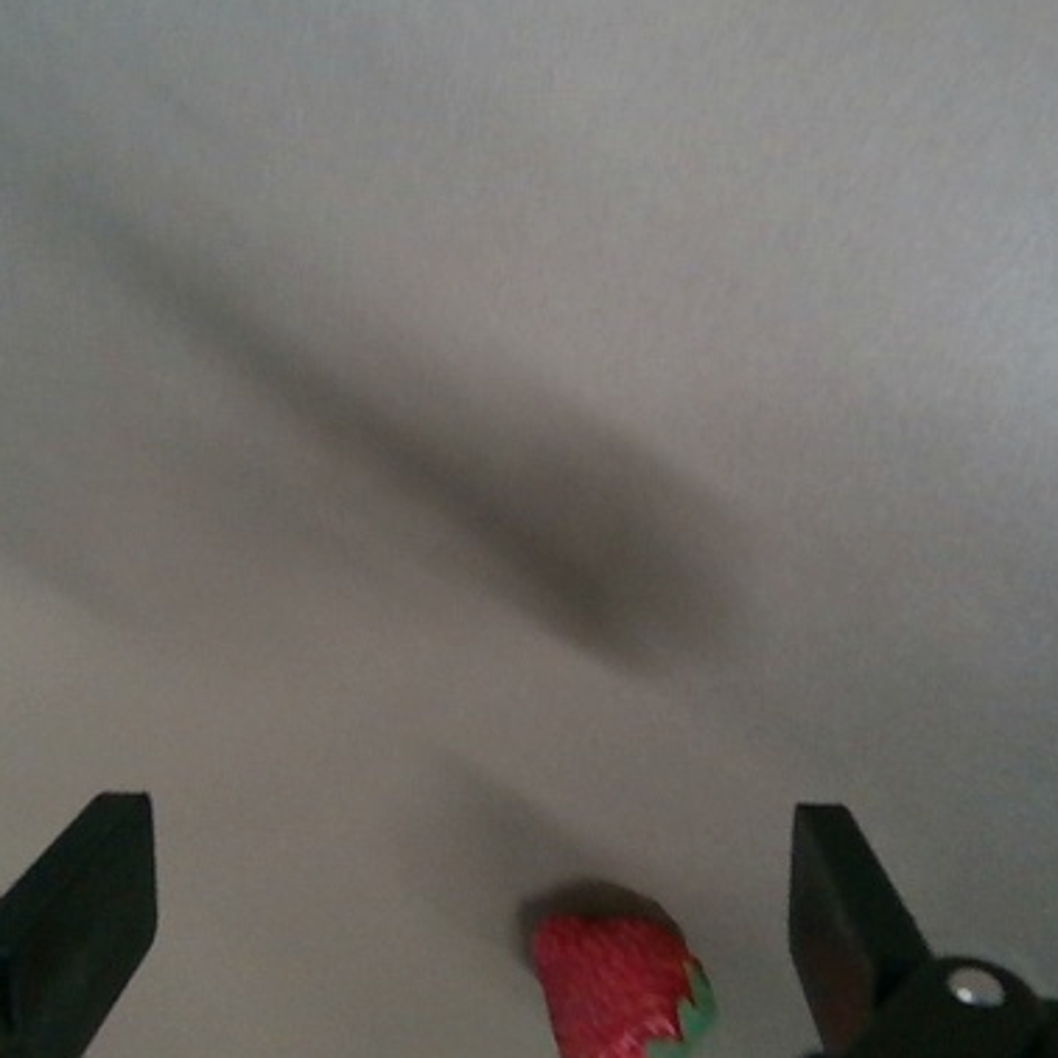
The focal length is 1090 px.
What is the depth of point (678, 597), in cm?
20.1
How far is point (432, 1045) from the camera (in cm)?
23.4
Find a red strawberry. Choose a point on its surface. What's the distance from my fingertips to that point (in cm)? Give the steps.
Where the fingertips would meet: at (475, 864), depth: about 16.4 cm
Red strawberry: at (631, 1003), depth: about 20.2 cm
Ahead = object depth - fingertip depth = 20.2 - 16.4 = 3.8 cm
Right of the fingertips: about 2.7 cm
Down from the fingertips: about 4.1 cm
Total distance = sqrt(ahead^2 + right^2 + down^2) = sqrt(3.8^2 + 2.7^2 + 4.1^2) = 6.2 cm
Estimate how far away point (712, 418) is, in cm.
19.1
